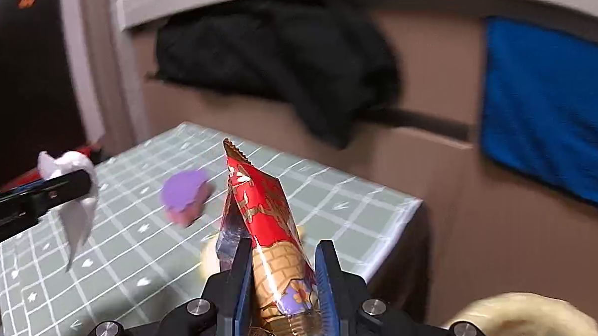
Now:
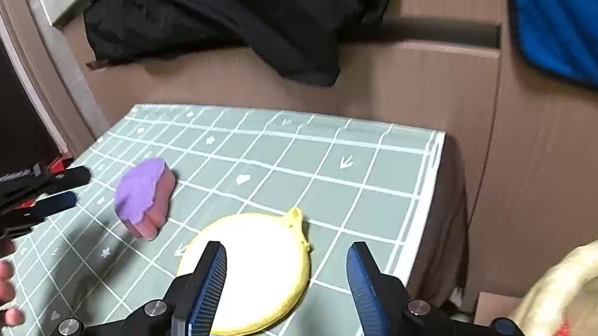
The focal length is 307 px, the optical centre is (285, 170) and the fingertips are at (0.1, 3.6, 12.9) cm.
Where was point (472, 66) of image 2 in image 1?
[446, 153]
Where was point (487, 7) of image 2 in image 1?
[465, 111]
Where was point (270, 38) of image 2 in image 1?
[307, 104]
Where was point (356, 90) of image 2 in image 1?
[360, 155]
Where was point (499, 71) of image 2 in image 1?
[466, 159]
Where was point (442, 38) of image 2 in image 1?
[428, 129]
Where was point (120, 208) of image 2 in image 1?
[165, 198]
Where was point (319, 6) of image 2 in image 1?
[346, 91]
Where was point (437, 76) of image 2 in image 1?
[420, 156]
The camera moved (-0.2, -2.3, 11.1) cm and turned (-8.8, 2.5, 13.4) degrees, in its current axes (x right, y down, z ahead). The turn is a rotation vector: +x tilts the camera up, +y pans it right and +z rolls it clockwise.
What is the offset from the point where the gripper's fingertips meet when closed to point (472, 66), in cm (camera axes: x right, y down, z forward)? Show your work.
Match in image 1: (446, 153)
Lens distortion: too large to triangulate
Depth ≈ 23.2 cm
Right of the camera ≈ 17.2 cm
Down from the camera ≈ -9.6 cm
From the fingertips = (right, down, depth) - fingertips = (17.2, -9.6, 23.2) - (0.1, 3.6, 12.9) = (17.1, -13.2, 10.3) cm
Between the fingers? no
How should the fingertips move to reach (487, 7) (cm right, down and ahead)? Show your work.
Match in image 1: (465, 111)
Lens distortion: too large to triangulate
Depth ≈ 18.9 cm
Right of the camera ≈ 17.1 cm
Down from the camera ≈ -13.8 cm
From the fingertips = (right, down, depth) - fingertips = (17.1, -13.8, 18.9) - (0.1, 3.6, 12.9) = (17.0, -17.4, 6.0) cm
Between the fingers? no
